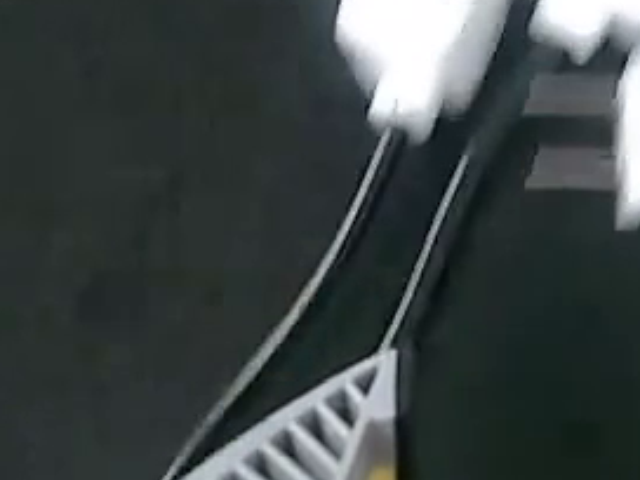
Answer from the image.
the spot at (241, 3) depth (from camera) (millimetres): 193
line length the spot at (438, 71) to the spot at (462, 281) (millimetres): 34
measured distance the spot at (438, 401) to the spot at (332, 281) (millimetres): 26
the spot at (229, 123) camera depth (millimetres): 187
